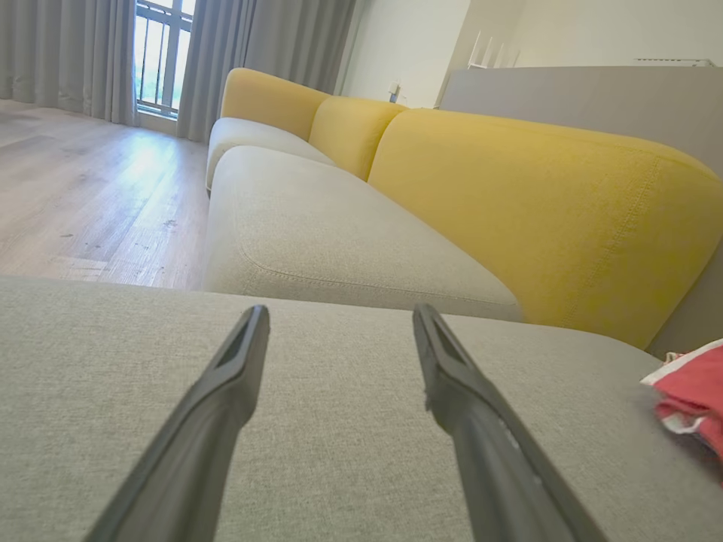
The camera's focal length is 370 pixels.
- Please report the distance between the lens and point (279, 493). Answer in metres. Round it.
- From the viewpoint of this photo, point (279, 493) is 0.16 m away.
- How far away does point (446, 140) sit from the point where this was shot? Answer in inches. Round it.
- Point (446, 140) lies at roughly 45 in from the camera.
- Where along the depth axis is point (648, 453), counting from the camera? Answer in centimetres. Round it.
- Point (648, 453) is at a depth of 28 cm.
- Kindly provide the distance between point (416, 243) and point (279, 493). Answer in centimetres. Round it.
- Straight-line distance, point (416, 243) to point (279, 493): 62 cm.
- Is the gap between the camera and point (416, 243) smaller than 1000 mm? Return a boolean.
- True
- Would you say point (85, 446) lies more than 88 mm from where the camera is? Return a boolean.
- True
